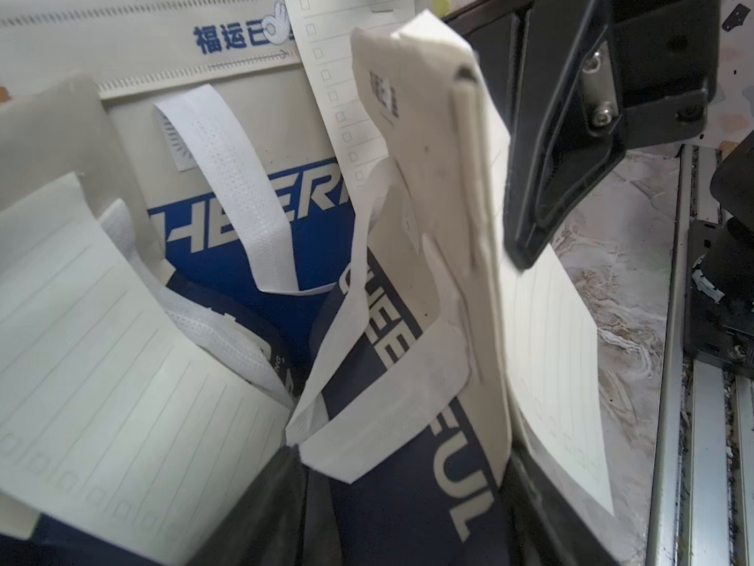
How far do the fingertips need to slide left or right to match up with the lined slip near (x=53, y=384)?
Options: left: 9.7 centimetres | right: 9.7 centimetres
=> left: 9.7 centimetres
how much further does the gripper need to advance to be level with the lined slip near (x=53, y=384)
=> 1.3 centimetres
